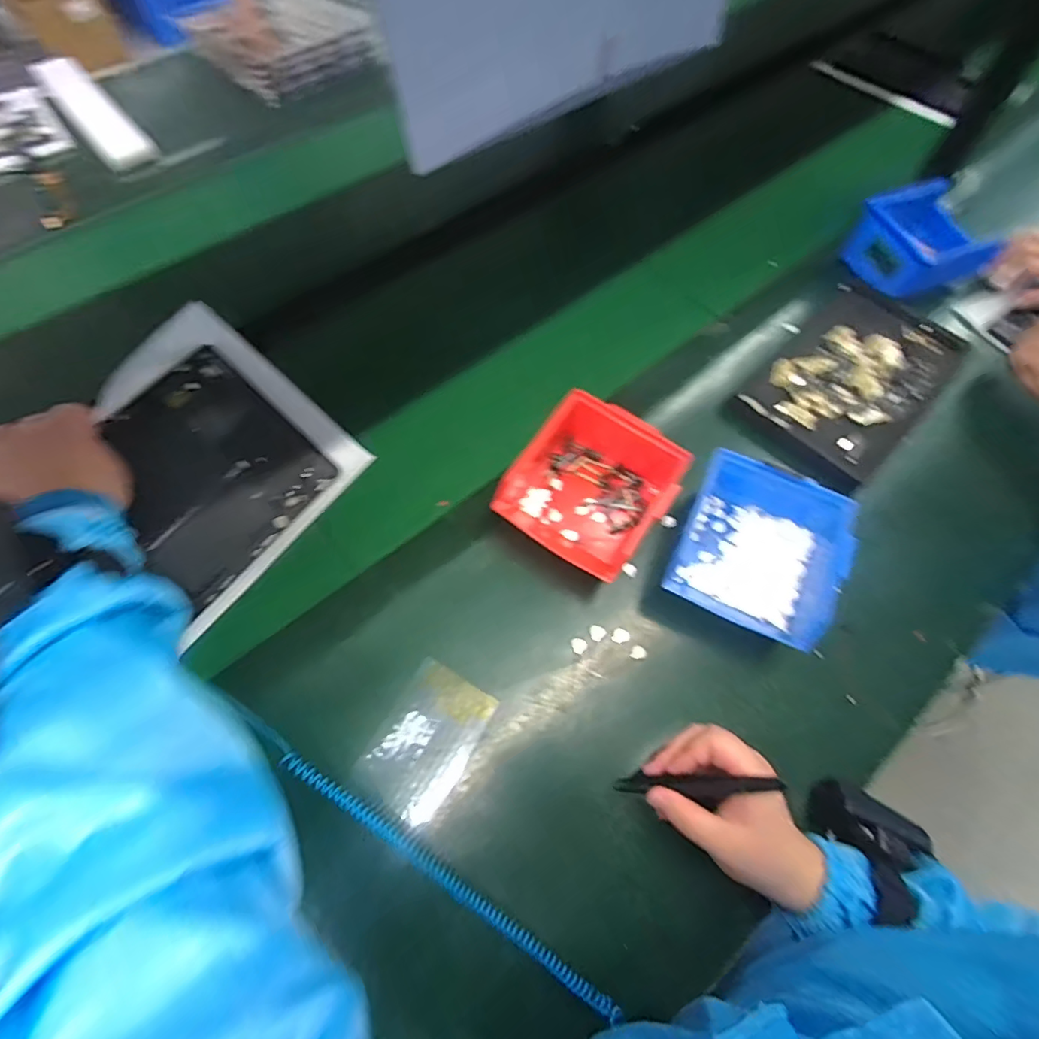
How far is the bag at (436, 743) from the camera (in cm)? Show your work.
Endpoints: (469, 681), (386, 808)
Real size ≈ 11.7 cm
Size in pixels = √((469 - 386)² + (808 - 681)²) = 152 px
Focal length ≈ 520 px
Depth = focal length · real size / size in pixels = 520 · 11.7 / 152 = 40.0 cm
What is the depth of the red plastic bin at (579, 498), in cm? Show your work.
Endpoints: (638, 417), (546, 549)
Real size ≈ 14.7 cm
Size in pixels = √((638 - 546)² + (549 - 417)²) = 161 px
Depth = focal length · real size / size in pixels = 520 · 14.7 / 161 = 47.5 cm
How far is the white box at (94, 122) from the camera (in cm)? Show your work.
Endpoints: (41, 61), (141, 166)
Real size ≈ 22.2 cm
Size in pixels = √((141 - 41)² + (166 - 61)²) = 145 px
Depth = focal length · real size / size in pixels = 520 · 22.2 / 145 = 79.6 cm
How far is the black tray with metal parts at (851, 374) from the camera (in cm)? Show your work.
Endpoints: (908, 311), (788, 453)
Real size ≈ 19.7 cm
Size in pixels = √((908 - 788)² + (453 - 311)²) = 186 px
Depth = focal length · real size / size in pixels = 520 · 19.7 / 186 = 55.1 cm
